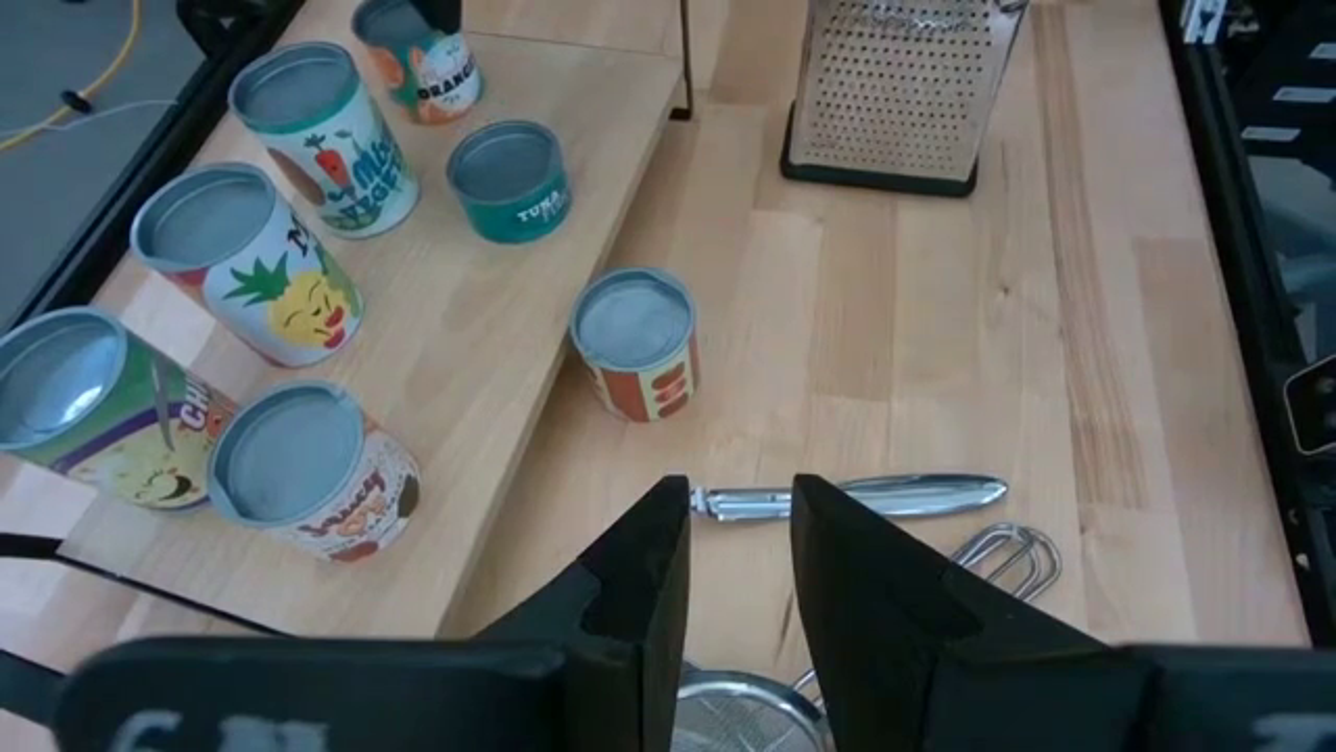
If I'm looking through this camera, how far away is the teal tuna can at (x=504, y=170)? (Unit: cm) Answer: 37.9cm
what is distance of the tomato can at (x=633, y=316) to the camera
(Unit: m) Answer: 0.352m
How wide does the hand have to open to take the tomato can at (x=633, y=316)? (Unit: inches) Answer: 2.4in
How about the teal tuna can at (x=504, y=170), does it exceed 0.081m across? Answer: No
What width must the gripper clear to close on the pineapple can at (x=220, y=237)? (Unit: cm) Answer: 5.5cm
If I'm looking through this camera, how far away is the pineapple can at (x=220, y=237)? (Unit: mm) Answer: 308mm
